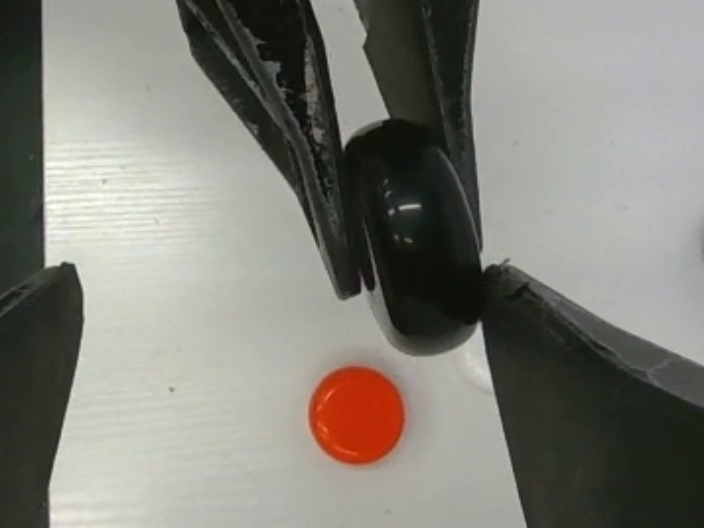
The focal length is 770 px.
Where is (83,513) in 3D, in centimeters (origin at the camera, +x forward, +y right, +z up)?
(39.0, -13.6, -12.6)

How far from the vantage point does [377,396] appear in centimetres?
40.3

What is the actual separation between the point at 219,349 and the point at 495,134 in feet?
0.649

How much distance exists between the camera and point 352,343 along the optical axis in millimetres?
420

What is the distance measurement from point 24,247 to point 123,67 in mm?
114

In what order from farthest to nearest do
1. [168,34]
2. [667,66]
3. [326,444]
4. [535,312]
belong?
[667,66]
[168,34]
[326,444]
[535,312]

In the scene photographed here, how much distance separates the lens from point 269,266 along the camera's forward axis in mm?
419

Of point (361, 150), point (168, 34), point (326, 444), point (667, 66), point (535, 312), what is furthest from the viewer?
point (667, 66)

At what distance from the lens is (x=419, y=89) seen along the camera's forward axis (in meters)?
0.161

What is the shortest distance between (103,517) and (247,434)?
8.3 cm

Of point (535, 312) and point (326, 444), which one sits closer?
point (535, 312)

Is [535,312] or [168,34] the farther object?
[168,34]

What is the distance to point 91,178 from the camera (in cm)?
41.2

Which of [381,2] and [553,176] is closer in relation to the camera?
[381,2]

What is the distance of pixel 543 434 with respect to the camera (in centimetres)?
11.9

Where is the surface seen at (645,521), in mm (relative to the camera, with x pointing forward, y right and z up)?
(88, 31, -27)

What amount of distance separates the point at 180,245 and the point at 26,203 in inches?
3.45

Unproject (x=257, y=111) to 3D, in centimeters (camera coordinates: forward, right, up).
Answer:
(17.7, -2.2, 3.6)

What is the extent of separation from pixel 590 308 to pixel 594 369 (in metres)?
0.357

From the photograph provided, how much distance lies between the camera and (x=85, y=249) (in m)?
0.407

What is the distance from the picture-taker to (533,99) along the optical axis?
1.486ft

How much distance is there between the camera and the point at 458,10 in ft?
0.477
